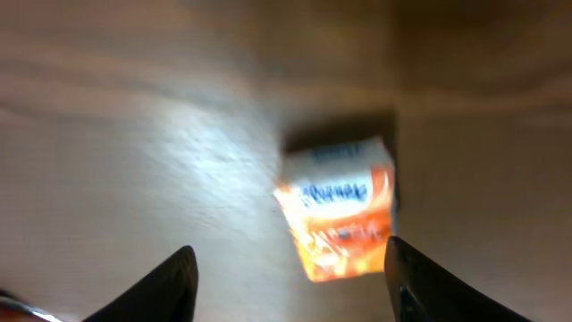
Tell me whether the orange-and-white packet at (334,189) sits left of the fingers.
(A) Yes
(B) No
(B)
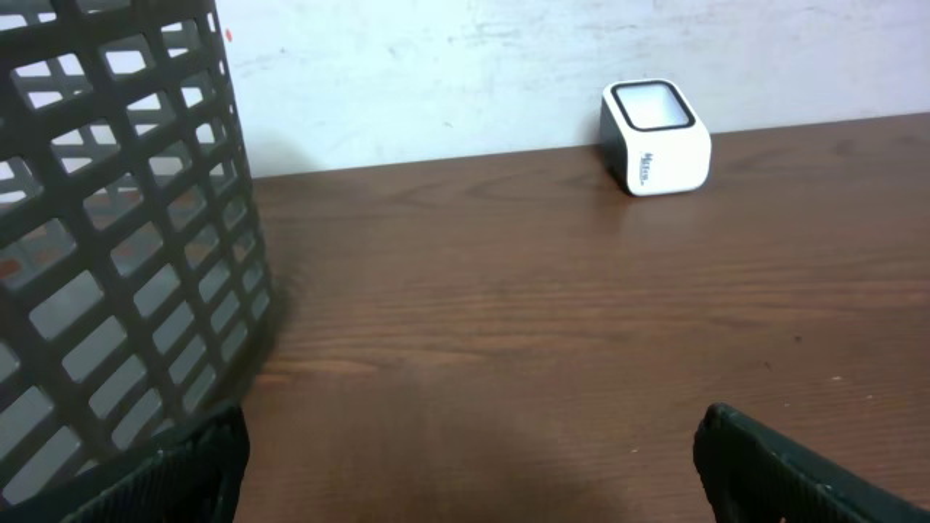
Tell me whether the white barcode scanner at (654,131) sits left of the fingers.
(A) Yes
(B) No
(B)
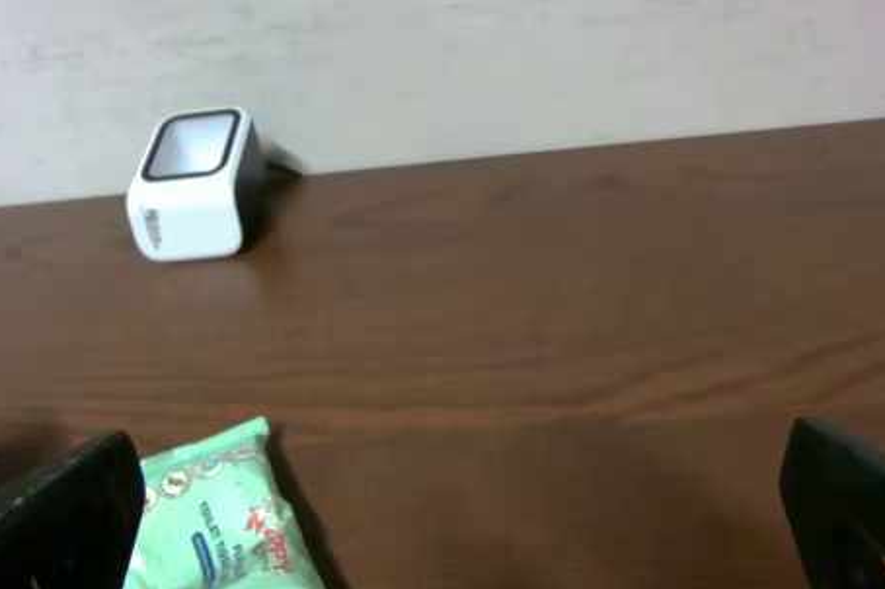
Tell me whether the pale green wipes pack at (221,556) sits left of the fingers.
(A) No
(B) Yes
(B)
